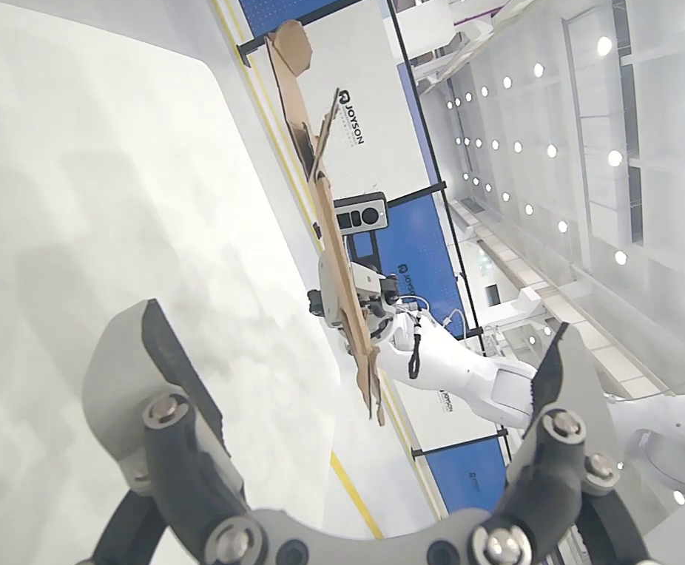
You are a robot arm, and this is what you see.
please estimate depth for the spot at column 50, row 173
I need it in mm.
Approximately 243mm
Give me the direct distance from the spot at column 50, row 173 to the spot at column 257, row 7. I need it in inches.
Approximately 120.0in
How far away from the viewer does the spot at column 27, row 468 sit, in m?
Approximately 0.171m
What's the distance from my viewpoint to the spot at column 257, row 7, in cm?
Approximately 260.9cm
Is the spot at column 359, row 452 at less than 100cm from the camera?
No
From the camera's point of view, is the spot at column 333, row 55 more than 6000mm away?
No
